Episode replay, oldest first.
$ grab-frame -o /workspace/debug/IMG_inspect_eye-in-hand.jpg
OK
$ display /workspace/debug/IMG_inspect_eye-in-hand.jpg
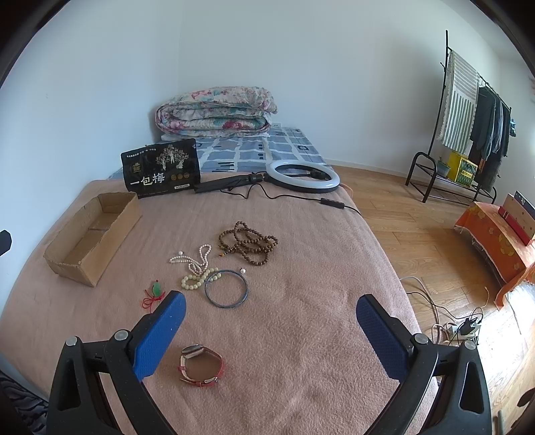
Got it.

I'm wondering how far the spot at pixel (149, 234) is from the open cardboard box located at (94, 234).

About 17.7 centimetres

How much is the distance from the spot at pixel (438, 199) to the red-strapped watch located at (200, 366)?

About 224.9 centimetres

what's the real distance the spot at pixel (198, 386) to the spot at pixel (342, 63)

About 199.3 centimetres

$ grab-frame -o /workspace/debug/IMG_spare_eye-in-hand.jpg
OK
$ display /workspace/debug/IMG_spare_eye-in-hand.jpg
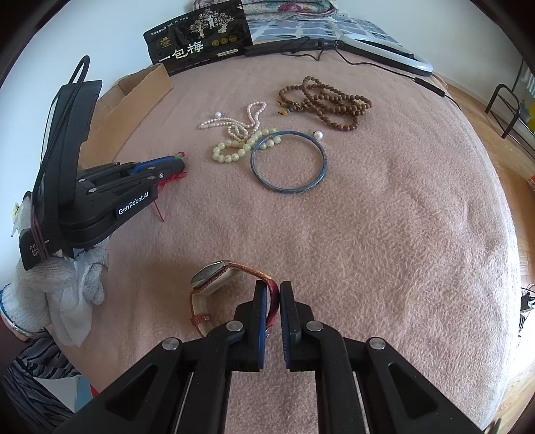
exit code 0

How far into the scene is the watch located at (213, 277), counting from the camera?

About 12.7 centimetres

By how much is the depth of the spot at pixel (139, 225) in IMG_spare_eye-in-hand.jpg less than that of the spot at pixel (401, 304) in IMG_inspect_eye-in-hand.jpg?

13.1 centimetres

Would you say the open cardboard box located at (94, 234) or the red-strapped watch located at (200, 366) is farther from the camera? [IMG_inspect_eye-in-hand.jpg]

The open cardboard box

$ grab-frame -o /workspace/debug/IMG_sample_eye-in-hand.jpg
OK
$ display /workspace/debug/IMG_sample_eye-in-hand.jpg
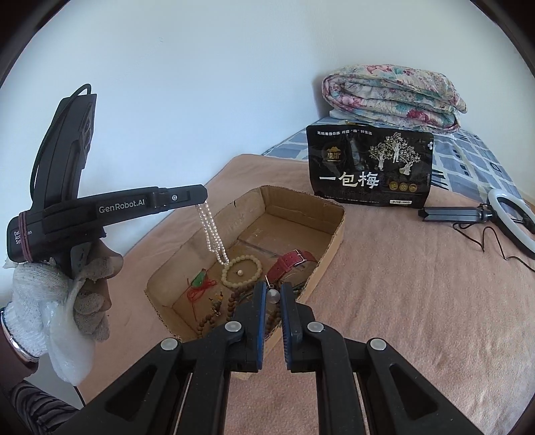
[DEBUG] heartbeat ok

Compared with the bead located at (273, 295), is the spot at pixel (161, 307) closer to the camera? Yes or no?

No

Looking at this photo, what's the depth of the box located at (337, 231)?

About 24.2 centimetres

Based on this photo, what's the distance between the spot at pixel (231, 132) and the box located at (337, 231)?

About 48.7 centimetres

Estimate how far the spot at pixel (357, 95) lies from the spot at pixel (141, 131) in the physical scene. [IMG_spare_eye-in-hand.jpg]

About 31.9 centimetres

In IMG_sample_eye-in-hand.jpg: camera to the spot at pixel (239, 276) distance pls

About 29.4 centimetres

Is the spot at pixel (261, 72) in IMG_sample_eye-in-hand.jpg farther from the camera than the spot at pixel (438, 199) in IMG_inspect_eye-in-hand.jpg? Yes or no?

No

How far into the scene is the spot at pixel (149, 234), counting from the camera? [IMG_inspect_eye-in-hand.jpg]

About 41.1 centimetres

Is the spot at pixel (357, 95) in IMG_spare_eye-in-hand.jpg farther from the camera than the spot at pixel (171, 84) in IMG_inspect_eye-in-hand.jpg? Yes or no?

No

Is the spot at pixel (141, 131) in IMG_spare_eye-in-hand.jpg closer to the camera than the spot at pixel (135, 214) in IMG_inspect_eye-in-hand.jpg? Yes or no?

Yes

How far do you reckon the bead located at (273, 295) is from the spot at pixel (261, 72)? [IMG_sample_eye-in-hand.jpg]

About 74.7 centimetres

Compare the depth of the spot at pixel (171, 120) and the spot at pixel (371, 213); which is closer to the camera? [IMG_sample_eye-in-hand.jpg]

The spot at pixel (371, 213)

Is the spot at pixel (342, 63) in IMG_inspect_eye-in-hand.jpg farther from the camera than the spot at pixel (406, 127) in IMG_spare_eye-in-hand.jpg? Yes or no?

Yes

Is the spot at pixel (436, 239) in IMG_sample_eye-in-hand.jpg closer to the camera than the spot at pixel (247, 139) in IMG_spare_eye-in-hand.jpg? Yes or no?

No

